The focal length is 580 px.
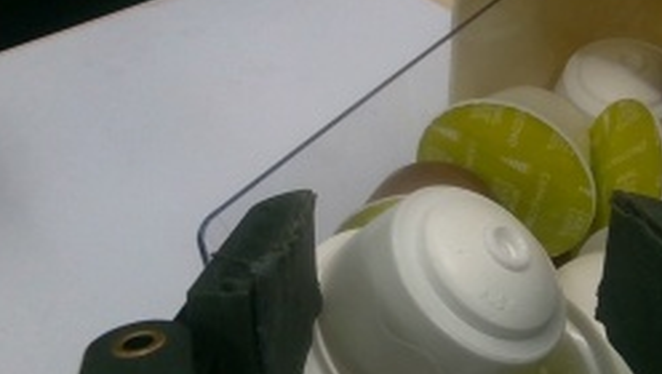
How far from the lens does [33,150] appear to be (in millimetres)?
369

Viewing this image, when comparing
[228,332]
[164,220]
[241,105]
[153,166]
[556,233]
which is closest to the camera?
[228,332]

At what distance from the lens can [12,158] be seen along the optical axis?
0.365 metres

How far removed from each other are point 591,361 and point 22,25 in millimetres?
558

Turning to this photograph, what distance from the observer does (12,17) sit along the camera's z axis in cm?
52.2

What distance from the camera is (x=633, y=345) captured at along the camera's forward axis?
79 mm

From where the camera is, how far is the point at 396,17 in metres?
0.461

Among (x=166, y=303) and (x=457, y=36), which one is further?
(x=166, y=303)

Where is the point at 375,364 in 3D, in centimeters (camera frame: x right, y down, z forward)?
(0.7, 2.7, 8.8)

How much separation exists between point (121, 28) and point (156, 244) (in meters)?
0.215

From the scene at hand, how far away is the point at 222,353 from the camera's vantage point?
0.233ft

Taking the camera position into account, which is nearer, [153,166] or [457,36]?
[457,36]

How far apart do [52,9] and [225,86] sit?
0.234 meters

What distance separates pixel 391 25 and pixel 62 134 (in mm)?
242

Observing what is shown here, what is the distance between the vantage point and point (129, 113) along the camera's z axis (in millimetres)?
388

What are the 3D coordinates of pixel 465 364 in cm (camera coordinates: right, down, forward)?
(1.9, 2.5, 8.0)

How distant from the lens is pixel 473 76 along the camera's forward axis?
0.163 m
